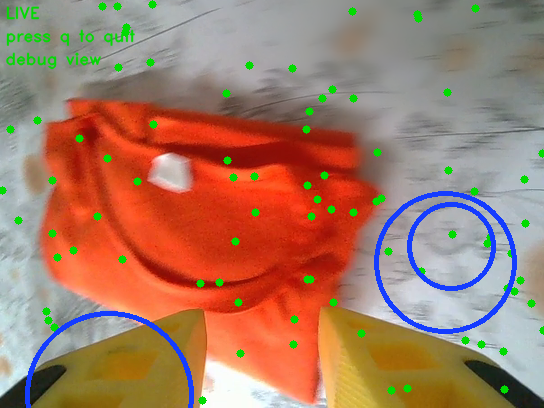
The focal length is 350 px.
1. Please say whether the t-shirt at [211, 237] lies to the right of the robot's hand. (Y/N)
N.
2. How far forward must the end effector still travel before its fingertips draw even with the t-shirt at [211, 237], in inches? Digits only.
3.5
